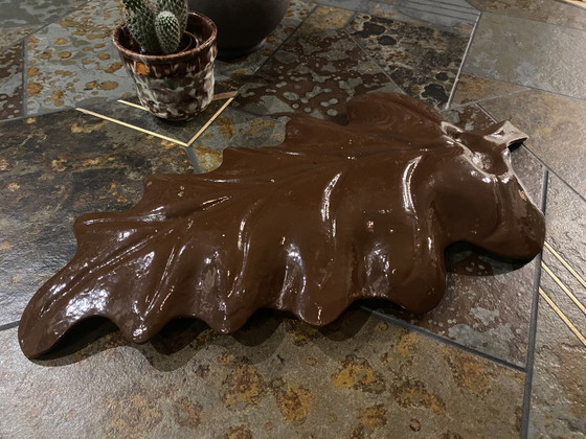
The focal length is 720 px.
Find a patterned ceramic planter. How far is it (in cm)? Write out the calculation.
Position in the image: (174, 71)
Edges: (135, 83), (215, 59)
Apparent size = √((215 − 135)² + (83 − 59)²) = 84 px
True size ≈ 7.2 cm
Distance from the camera = focal length × true size / apparent size = 720 × 7.2 / 84 = 61.7 cm
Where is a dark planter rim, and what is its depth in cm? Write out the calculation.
Position in the image: (171, 55)
Edges: (118, 50), (217, 37)
Apparent size = √((217 − 118)² + (50 − 37)²) = 100 px
True size ≈ 8.3 cm
Distance from the camera = focal length × true size / apparent size = 720 × 8.3 / 100 = 59.8 cm
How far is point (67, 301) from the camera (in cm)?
48.7
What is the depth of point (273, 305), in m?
0.50
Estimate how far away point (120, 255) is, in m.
0.50
